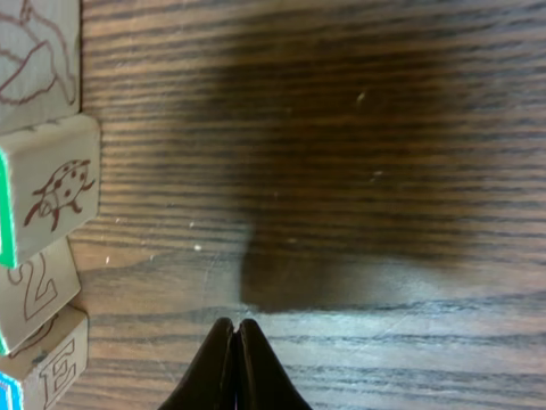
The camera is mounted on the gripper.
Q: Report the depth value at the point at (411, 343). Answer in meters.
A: 0.097 meters.
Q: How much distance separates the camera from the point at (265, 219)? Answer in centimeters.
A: 9.3 centimeters.
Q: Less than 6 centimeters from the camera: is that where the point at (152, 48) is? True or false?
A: False.
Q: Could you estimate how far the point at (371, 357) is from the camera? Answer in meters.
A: 0.102 meters.
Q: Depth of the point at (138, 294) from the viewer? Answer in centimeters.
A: 11.3 centimeters.
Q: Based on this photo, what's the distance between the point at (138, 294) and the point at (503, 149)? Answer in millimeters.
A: 102 millimeters.
